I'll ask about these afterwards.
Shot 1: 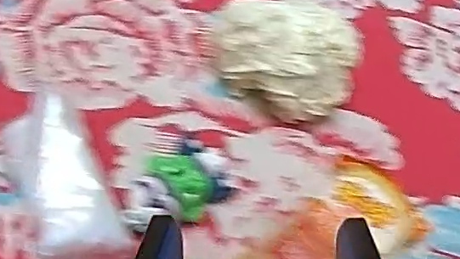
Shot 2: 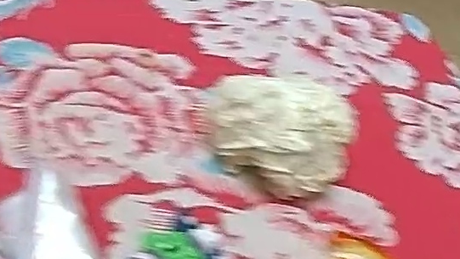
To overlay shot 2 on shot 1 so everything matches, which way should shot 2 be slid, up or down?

up

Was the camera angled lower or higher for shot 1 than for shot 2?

lower

